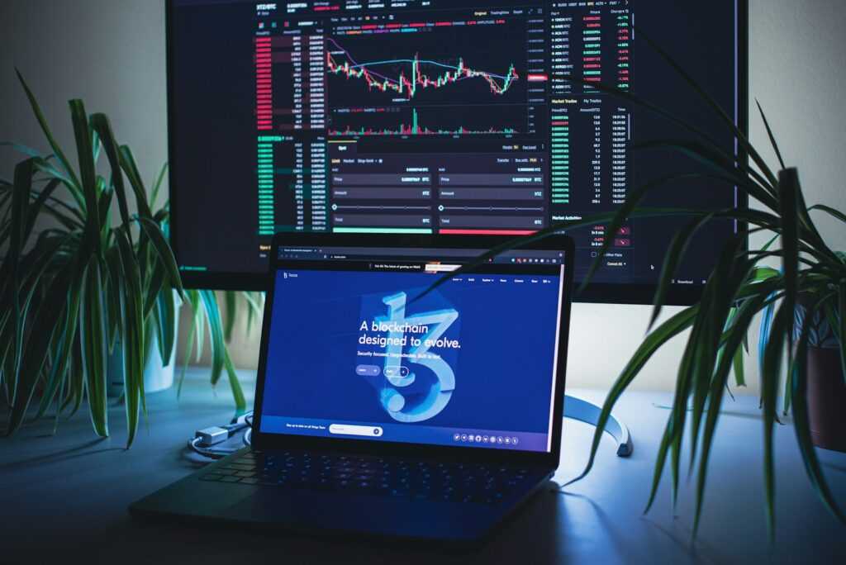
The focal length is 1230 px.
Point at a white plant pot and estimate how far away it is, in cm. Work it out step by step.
Location: (150, 371)
Opposite edges: (106, 389), (178, 340)
Span in pixels = √((178 − 106)² + (389 − 340)²) = 87 px
True span ≈ 10.2 cm
Distance from the camera = focal length × true span / span in pixels = 1230 × 10.2 / 87 = 144.2 cm
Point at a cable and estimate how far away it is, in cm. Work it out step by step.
Location: (221, 436)
Opposite edges: (191, 450), (252, 423)
Span in pixels = √((252 − 191)² + (450 − 423)²) = 67 px
True span ≈ 6.5 cm
Distance from the camera = focal length × true span / span in pixels = 1230 × 6.5 / 67 = 119.3 cm
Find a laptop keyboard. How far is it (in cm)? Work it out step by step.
Location: (373, 476)
Opposite edges: (210, 468), (522, 484)
Span in pixels = √((522 − 210)² + (484 − 468)²) = 312 px
True span ≈ 27.0 cm
Distance from the camera = focal length × true span / span in pixels = 1230 × 27.0 / 312 = 106.4 cm
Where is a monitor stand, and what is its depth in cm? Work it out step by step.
Location: (593, 420)
Opposite edges: (564, 396), (634, 447)
Span in pixels = √((634 − 564)² + (447 − 396)²) = 87 px
True span ≈ 9.0 cm
Distance from the camera = focal length × true span / span in pixels = 1230 × 9.0 / 87 = 127.2 cm
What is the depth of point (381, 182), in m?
1.28
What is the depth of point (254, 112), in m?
1.31
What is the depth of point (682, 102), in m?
1.21
